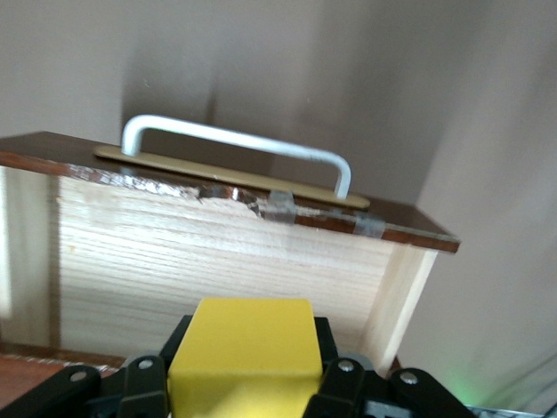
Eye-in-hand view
The camera's distance to pixel <78, 77> comes out to 0.364 m.
From the viewpoint of this photo, pixel <219, 251> is 0.313 m away.
From the camera's viewpoint, the closer of pixel <490, 215> and pixel <193, 261> is pixel <193, 261>.
Of pixel <314, 170> and pixel <139, 392>, the camera is closer to pixel <139, 392>.
Looking through the camera, pixel <363, 180> is about 0.413 m away.
The real-world distance between pixel <490, 215> and pixel <219, 251> is approximately 0.347 m.
